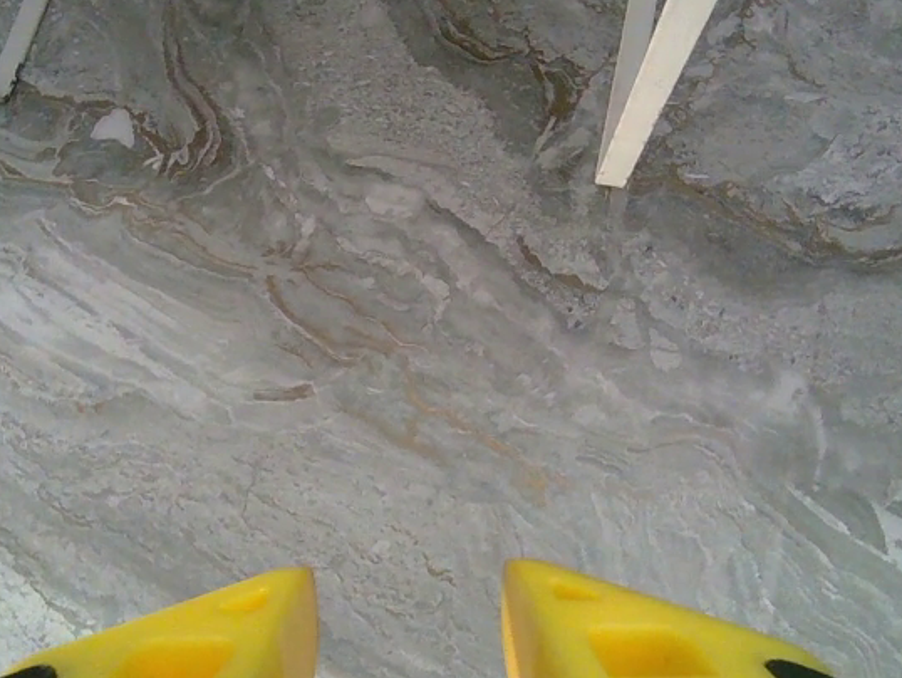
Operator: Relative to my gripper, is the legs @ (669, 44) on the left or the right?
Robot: To bring the tool in line with the legs @ (669, 44), nudge it right.
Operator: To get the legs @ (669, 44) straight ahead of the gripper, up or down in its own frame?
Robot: For pointing at the legs @ (669, 44), the required vertical shift in the gripper's own frame is up.
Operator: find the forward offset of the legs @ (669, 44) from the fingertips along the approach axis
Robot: Measured along the approach axis, the fingertips are short of the legs @ (669, 44) by 5.2 in.
